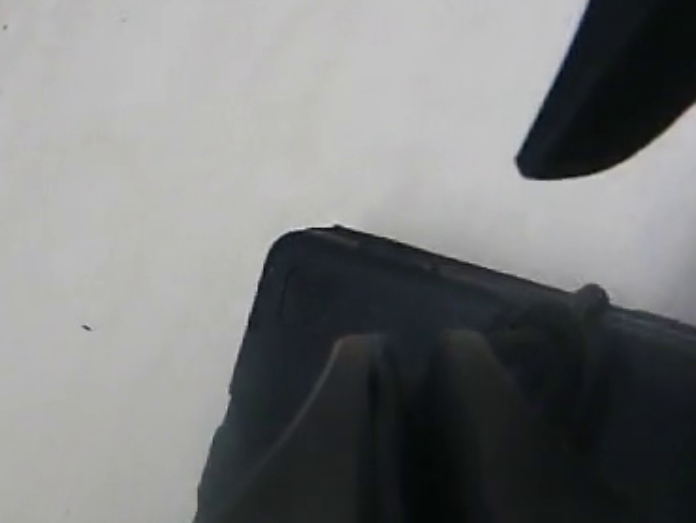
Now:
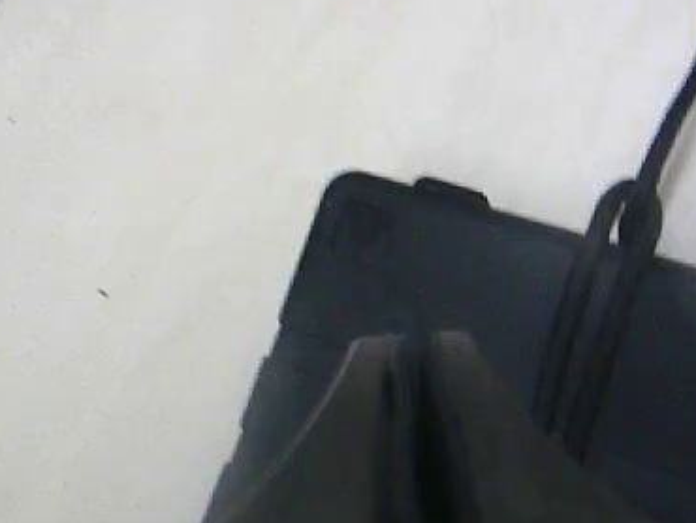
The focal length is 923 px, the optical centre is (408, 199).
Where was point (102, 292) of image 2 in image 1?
[86, 327]
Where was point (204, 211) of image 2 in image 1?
[174, 245]
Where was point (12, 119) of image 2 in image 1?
out of view
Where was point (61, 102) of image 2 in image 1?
[36, 149]
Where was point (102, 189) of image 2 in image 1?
[79, 230]
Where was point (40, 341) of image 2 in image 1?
[30, 382]
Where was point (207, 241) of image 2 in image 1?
[179, 274]
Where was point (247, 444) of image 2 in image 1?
[210, 473]
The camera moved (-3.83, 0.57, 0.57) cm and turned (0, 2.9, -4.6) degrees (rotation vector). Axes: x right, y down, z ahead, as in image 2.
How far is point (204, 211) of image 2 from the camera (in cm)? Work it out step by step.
Same point in image 1: (174, 245)
Lens distortion: small
Without the rotation = (174, 245) rotated by (0, -2.9, 4.6) degrees = (121, 225)
Parallax in x = 121 - 204 = -83 px
Pixels from centre = 121 - 408 = -287 px
Depth = (focal length × move right - pixels from centre × move ahead) / parallax = (923 × (-3.83) - (-287) × 0.57) / (-83) = (-3535.09 - (-163.59)) / (-83) = -3371.5 / (-83) = 40.6 cm
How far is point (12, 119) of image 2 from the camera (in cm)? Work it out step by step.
Same point in image 1: out of view, so can't triangulate
Depth by eye ≈ 44.6 cm
